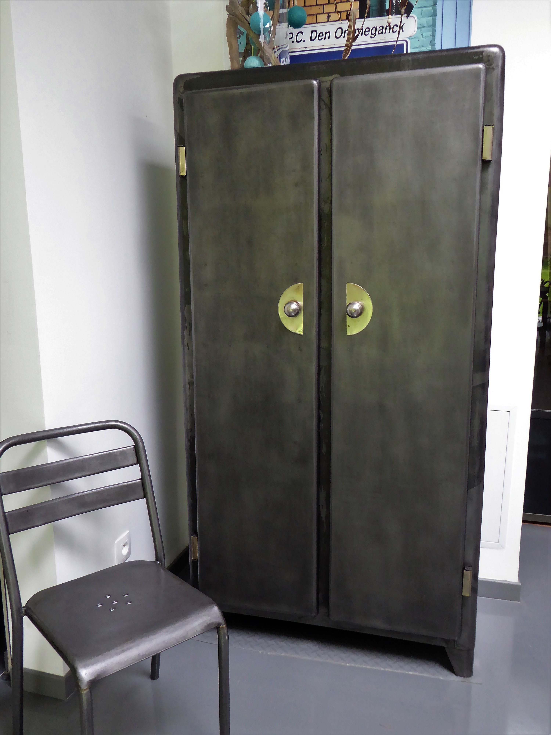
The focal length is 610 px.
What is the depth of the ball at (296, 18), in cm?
199.1
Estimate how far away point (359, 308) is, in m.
1.762
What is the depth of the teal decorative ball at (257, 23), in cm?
185.3
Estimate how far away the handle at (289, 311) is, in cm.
184.6
